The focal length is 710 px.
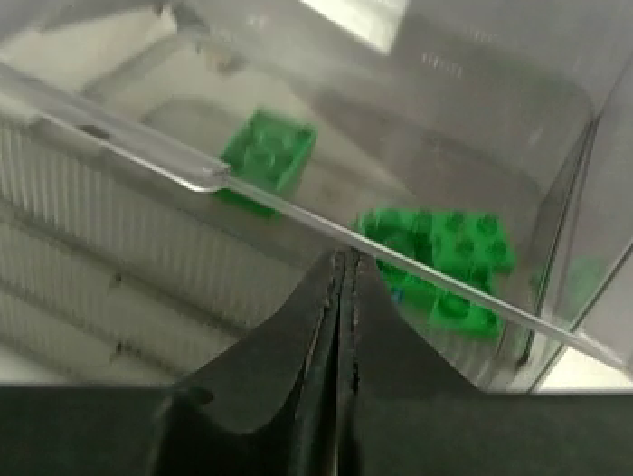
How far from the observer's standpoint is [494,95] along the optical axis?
1.186 feet

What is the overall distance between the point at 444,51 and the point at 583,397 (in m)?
0.347

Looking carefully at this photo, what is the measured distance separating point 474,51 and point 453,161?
0.068 meters

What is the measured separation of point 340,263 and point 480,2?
0.788ft

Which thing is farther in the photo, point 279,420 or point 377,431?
point 279,420

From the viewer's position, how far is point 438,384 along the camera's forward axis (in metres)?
0.083

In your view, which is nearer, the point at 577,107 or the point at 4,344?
the point at 577,107

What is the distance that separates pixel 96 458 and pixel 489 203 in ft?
1.245

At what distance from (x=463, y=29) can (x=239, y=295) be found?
0.594ft

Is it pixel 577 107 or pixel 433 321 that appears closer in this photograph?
pixel 433 321

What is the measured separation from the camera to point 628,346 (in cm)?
44.0

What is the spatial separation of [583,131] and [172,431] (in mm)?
330

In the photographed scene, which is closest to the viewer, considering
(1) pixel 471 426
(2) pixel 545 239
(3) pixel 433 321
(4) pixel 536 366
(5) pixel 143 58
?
(1) pixel 471 426

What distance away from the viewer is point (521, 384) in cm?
22.9

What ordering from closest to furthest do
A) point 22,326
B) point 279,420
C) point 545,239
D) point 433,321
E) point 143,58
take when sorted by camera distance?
point 279,420
point 433,321
point 545,239
point 22,326
point 143,58

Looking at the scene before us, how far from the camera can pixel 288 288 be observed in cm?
25.3

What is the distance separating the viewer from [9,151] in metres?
0.277

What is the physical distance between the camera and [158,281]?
0.286m

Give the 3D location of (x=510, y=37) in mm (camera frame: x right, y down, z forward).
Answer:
(96, -99, 338)

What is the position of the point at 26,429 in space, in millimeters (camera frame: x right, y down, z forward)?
(-13, 9, 35)

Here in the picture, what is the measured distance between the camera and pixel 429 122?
389mm

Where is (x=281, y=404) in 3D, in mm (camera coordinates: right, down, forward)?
(-3, 17, 74)

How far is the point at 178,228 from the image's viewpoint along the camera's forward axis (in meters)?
0.260
